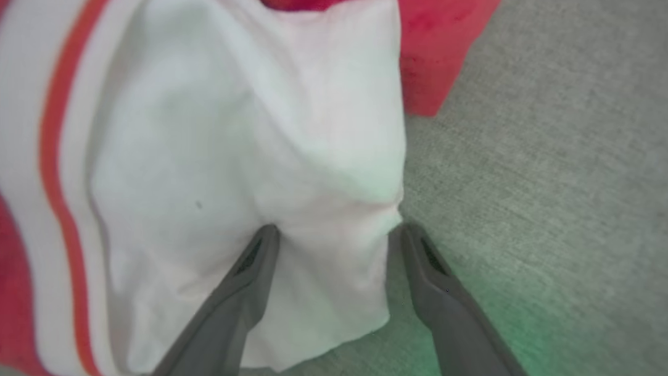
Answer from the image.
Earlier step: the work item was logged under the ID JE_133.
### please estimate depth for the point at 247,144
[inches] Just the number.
3.8

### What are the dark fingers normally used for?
Gripping and holding objects.

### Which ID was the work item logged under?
It was logged under JE_133.

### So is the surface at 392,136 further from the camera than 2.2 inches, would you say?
Yes

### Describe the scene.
A close, slightly blurry view shows red and white fabric, with a red stripe on a white band, lying on a grey surface. Two dark gripper fingers reach in from the bottom, on either side of a white part of the cloth. There is a faint green glow on the surface at the lower right.

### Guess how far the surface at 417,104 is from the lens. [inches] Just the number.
3.9

